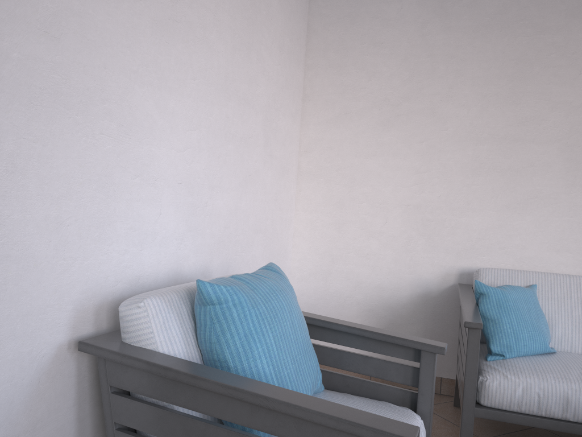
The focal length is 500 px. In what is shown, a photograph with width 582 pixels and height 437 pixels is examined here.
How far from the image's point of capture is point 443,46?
9.44ft

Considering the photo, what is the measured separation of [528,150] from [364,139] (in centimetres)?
90

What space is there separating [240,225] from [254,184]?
9.4 inches

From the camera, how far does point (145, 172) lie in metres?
1.53

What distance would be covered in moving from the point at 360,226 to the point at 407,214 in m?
0.28

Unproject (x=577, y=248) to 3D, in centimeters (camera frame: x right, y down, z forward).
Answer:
(152, 16, 269)

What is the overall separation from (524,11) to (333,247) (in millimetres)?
1685

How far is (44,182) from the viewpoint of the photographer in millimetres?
1140

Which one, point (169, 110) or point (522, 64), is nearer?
point (169, 110)

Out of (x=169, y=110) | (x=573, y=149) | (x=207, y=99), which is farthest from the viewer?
(x=573, y=149)

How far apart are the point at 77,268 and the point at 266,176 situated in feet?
4.66

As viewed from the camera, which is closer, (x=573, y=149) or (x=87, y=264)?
(x=87, y=264)

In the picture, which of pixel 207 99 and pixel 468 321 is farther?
pixel 468 321

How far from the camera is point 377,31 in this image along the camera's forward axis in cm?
298

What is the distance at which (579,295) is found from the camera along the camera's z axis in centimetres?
247

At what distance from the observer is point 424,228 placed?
2.90 meters

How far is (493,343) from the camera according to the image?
2.23 m

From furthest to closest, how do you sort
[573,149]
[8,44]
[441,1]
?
[441,1], [573,149], [8,44]

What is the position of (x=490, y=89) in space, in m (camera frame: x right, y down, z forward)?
(1.11, -0.72, 2.80)

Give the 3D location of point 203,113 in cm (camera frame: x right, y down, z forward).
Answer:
(-32, -39, 186)

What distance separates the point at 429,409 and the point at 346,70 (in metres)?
2.06

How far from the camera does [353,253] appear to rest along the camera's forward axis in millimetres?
3021

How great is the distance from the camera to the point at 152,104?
1.54 meters
